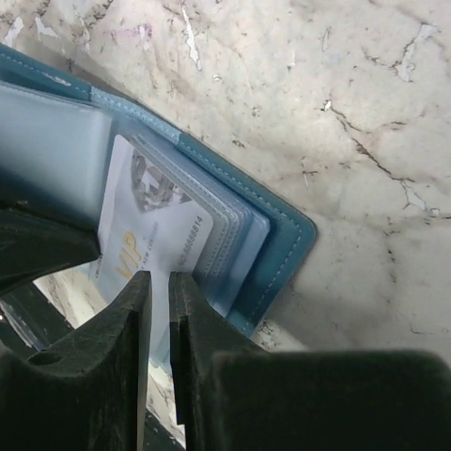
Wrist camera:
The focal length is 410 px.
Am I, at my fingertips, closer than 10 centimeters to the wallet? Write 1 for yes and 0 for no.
1
